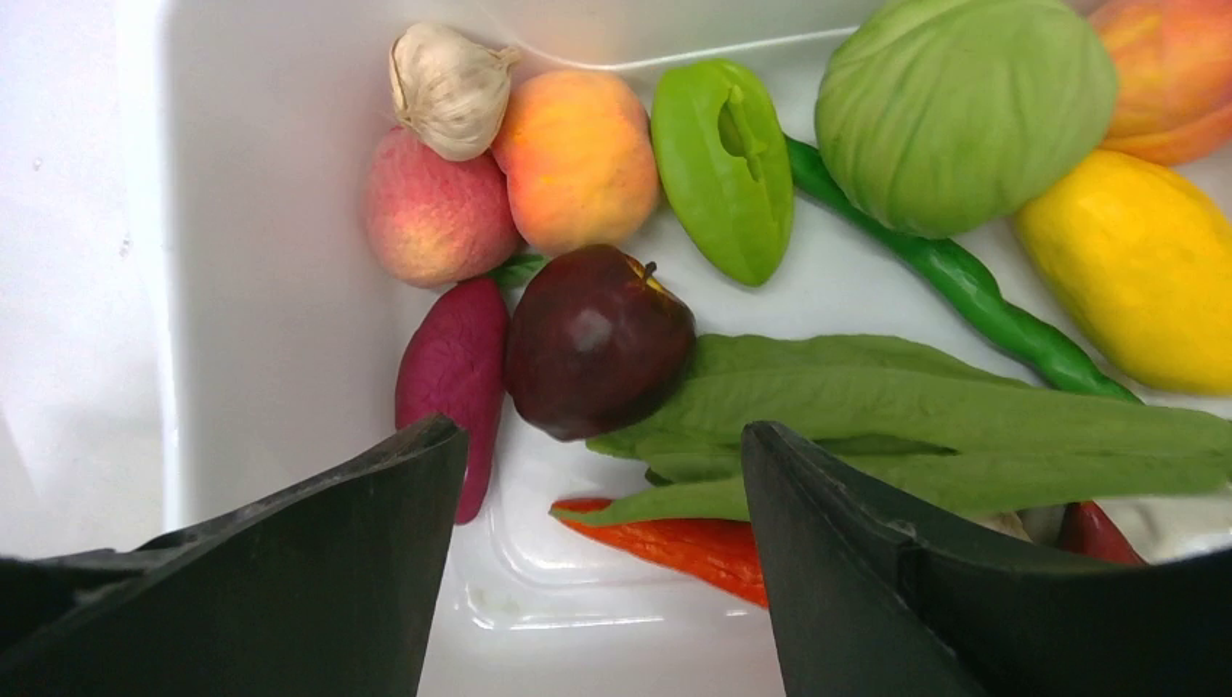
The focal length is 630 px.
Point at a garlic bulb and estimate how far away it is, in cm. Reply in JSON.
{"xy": [448, 92], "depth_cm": 21.4}
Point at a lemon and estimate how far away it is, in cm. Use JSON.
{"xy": [1139, 269], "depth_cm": 23.9}
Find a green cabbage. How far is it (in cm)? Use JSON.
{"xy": [966, 109], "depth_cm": 20.8}
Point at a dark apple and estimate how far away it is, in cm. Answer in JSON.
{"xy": [599, 341], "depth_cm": 24.2}
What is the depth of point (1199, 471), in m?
0.233
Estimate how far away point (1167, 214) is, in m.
0.237
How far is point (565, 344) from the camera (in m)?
0.245
